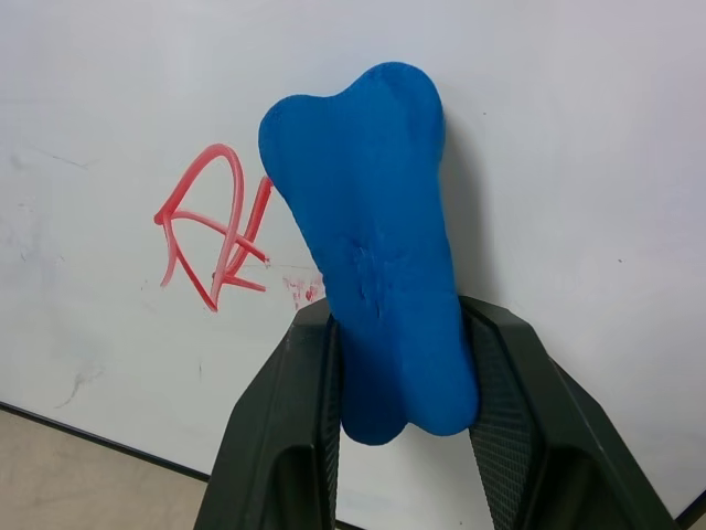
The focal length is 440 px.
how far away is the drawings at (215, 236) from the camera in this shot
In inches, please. approx. 5 in
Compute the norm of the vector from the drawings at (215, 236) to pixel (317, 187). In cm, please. approx. 5 cm
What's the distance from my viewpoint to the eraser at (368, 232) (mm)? approx. 82 mm
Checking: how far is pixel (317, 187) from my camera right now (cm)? approx. 8 cm
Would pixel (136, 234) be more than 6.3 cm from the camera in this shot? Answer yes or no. yes
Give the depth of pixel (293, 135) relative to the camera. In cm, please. approx. 8 cm
